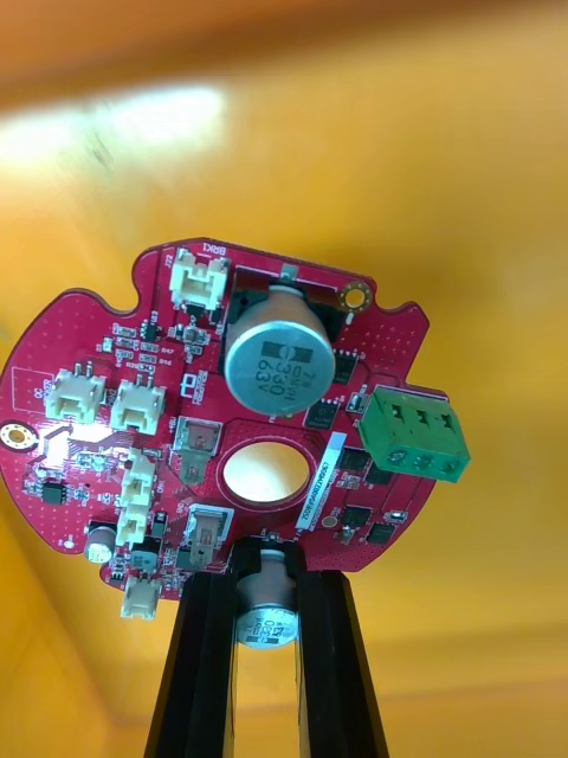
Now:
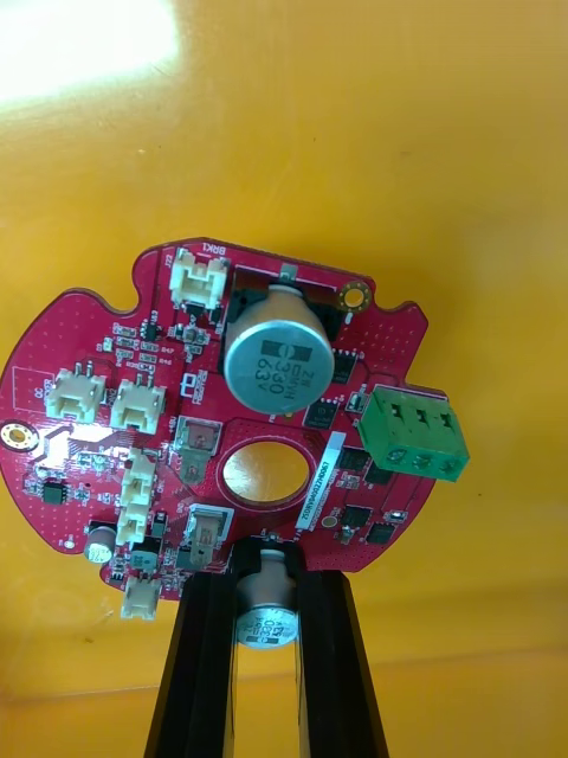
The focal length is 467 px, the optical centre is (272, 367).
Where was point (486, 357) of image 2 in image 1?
[544, 429]
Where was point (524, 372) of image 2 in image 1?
out of view
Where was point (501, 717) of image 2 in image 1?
[563, 736]
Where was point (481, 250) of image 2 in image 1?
[540, 349]
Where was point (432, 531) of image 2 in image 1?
[496, 569]
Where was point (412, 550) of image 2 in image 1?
[479, 585]
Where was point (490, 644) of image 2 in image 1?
[548, 668]
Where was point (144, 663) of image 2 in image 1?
[240, 685]
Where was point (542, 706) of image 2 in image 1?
out of view
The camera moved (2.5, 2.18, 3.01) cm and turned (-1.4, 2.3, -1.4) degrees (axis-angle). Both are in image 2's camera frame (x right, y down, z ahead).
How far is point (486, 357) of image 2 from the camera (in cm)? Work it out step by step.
In image 1: (544, 429)
Lens distortion: small
Corrected for the turn = (544, 429) rotated by (1.4, -2.3, 1.4) degrees = (517, 422)
Parallax in y = 422 - 357 = 65 px
Pixels from centre = 422 - 367 = 55 px
Depth = (focal length × move down - pixels from centre × move ahead) / parallax = (467 × 2.18 - 55 × 3.01) / 65 = (1018.06 - 165.55) / 65 = 852.51 / 65 = 13.1 cm
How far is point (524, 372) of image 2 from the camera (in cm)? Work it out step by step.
In image 1: out of view, so can't triangulate
Estimated depth ≈ 12.9 cm
